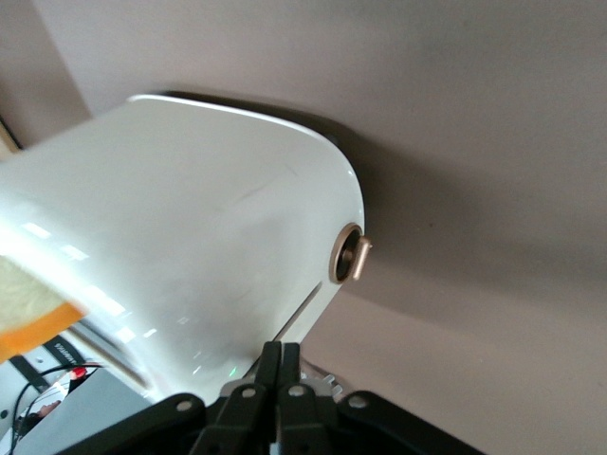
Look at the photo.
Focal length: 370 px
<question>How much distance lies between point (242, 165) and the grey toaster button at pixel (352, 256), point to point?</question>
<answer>87 millimetres</answer>
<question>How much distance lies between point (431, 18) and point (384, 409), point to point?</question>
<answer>167 millimetres</answer>
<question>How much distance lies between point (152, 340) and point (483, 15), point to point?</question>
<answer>195 millimetres</answer>
